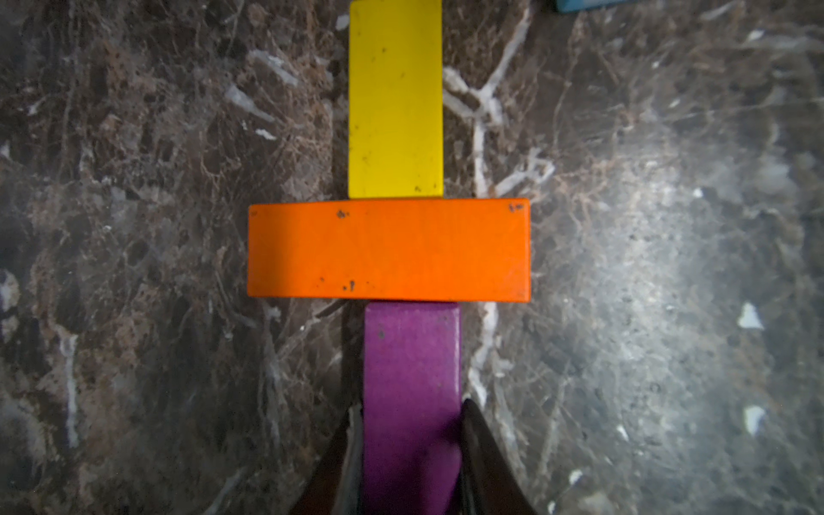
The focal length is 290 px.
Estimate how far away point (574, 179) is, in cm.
9.6
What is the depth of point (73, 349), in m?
0.118
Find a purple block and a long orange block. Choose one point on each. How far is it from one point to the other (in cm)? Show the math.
Purple block: at (413, 331), depth ≈ 8.7 cm
Long orange block: at (433, 249), depth ≈ 8.7 cm
Difference in the image plane ≈ 2.4 cm
Depth difference = 8.7 - 8.7 = 0.0 cm
Total distance = √(difference in the image plane² + depth difference²) = √(2.4² + 0.0²) = 2.4 cm
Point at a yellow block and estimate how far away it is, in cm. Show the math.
Location: (396, 97)
Opposite edges: (349, 99), (442, 99)
Size in the image = 442 - 349 = 93 px
Physical size ≈ 2.9 cm
Distance from the camera = focal length · physical size / size in the image = 290 · 2.9 / 93 = 9.0 cm
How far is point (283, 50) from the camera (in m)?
0.112
